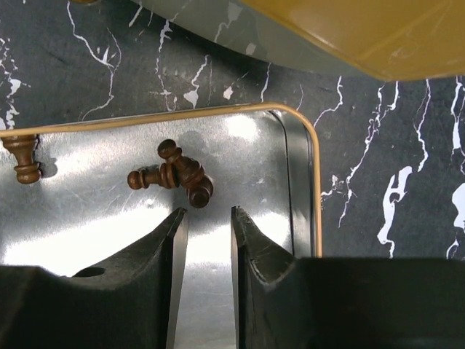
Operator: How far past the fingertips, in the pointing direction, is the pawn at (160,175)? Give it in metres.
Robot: 0.028 m
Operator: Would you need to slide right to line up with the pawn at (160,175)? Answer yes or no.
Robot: no
